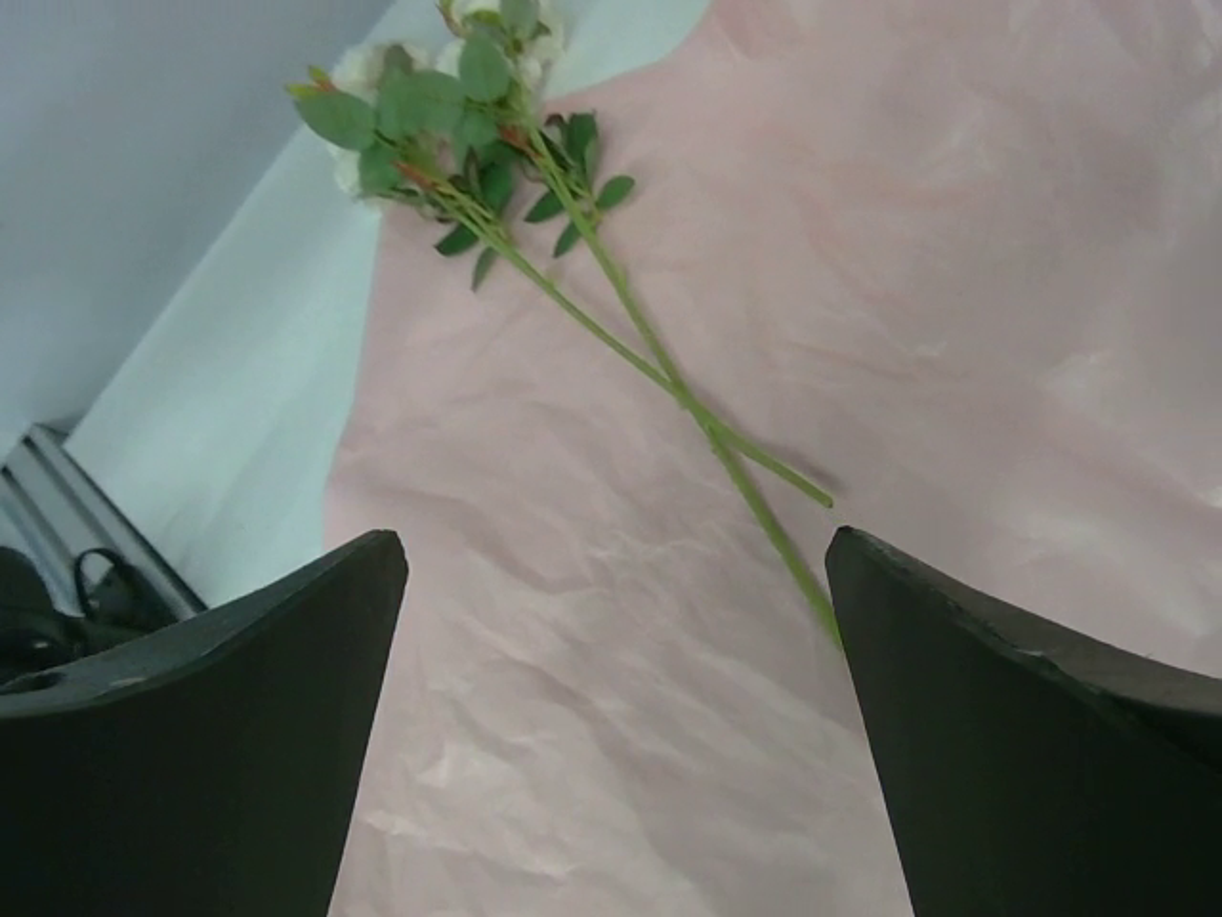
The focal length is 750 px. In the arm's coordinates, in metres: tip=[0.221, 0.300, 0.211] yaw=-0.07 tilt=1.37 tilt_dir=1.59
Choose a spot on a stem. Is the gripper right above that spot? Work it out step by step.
Stem: at (749, 488)
Where the gripper would land: (804, 680)
Gap right in the picture ≈ -0.015 m
Gap up in the picture ≈ 0.089 m
Picture right, in the arm's axes = (cos(yaw), sin(yaw)) = (cos(-0.07), sin(-0.07)) = (0.998, -0.070)
Picture up, in the arm's axes = (-sin(yaw), cos(yaw)) = (0.070, 0.998)
Move = gap right * picture right + gap up * picture up = -0.015 * (0.998, -0.070) + 0.089 * (0.070, 0.998) = (-0.009, 0.090) m
Goal = tip + move = (0.221, 0.300) + (-0.009, 0.090) = (0.212, 0.390) m
Distance to move = sqrt((-0.009)^2 + 0.090^2) = 0.090 m
Lined up (within 0.02 m)? 0.090 >= 0.02, so no
